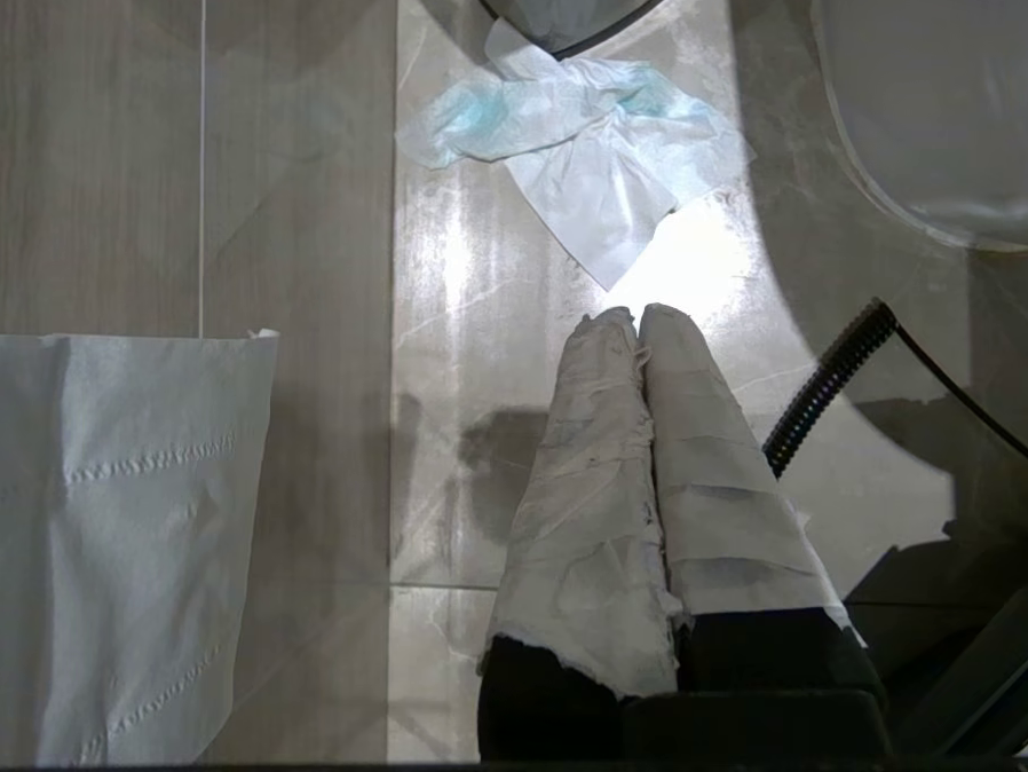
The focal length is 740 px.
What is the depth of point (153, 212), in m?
0.296
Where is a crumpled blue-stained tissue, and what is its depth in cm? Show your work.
Position in the image: (586, 142)
Edges: (531, 208), (628, 62)
Size in pixels = sqrt((628 - 531)^2 + (208 - 62)^2) = 175 px
Actual size: about 13.9 cm
Depth = focal length * actual size / size in pixels = 740 * 13.9 / 175 = 58.8 cm
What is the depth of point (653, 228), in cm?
59.5
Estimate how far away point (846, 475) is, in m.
0.600
